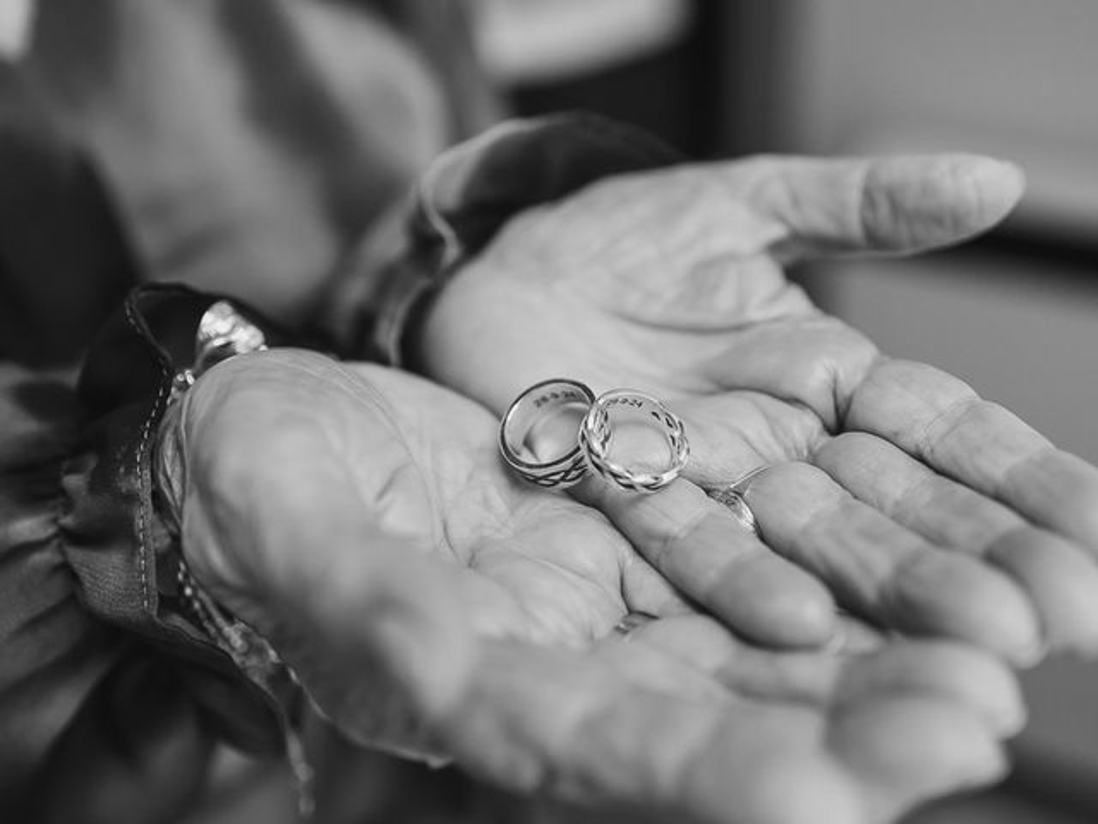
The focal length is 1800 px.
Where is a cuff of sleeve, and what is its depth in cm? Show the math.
Location: (131, 512)
Opposite edges: (110, 320), (234, 742)
Span in the image = √((234 - 110)² + (742 - 320)²) = 440 px
Actual span ≈ 8.0 cm
Distance from the camera = focal length × actual span / span in the image = 1800 × 8.0 / 440 = 32.7 cm
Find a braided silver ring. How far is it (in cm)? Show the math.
Location: (606, 436)
Opposite edges: (587, 412), (681, 469)
Span in the image = √((681 - 587)² + (469 - 412)²) = 110 px
Actual span ≈ 2.1 cm
Distance from the camera = focal length × actual span / span in the image = 1800 × 2.1 / 110 = 34.4 cm
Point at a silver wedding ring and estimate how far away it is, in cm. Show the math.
Location: (530, 419)
Opposite edges: (539, 484), (549, 380)
Span in the image = √((549 - 539)² + (484 - 380)²) = 104 px
Actual span ≈ 2.1 cm
Distance from the camera = focal length × actual span / span in the image = 1800 × 2.1 / 104 = 36.3 cm
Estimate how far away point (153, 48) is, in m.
0.390
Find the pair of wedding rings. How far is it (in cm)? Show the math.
Location: (589, 436)
Opposite edges: (500, 428), (688, 445)
Span in the image = √((688 - 500)² + (445 - 428)²) = 189 px
Actual span ≈ 3.7 cm
Distance from the camera = focal length × actual span / span in the image = 1800 × 3.7 / 189 = 35.2 cm
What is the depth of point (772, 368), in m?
0.353
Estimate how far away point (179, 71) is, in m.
0.394
